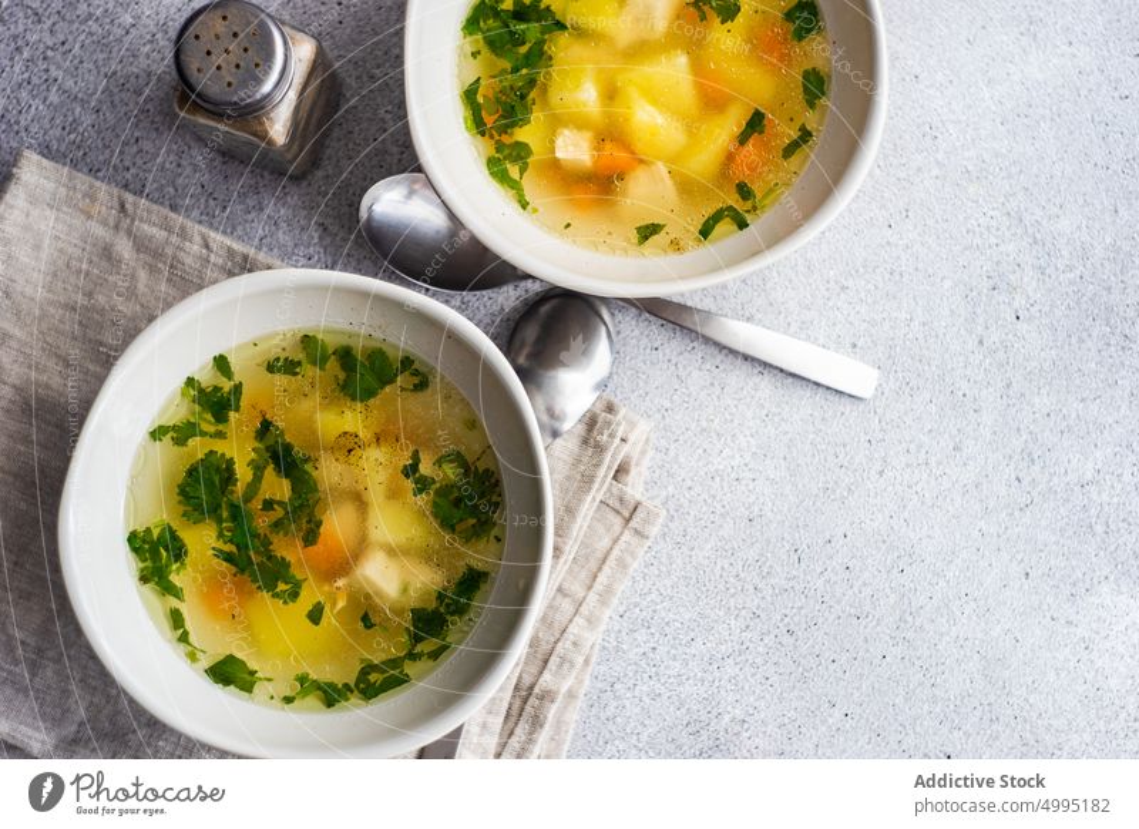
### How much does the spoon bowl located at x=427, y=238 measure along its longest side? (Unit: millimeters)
59 mm

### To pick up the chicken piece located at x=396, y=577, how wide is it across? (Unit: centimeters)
1.7 cm

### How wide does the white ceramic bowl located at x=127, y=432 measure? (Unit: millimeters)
157 mm

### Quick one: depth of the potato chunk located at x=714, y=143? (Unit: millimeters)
532 mm

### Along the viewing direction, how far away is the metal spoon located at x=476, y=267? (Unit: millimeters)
562 mm

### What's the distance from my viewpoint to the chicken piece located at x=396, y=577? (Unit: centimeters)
51.7 cm

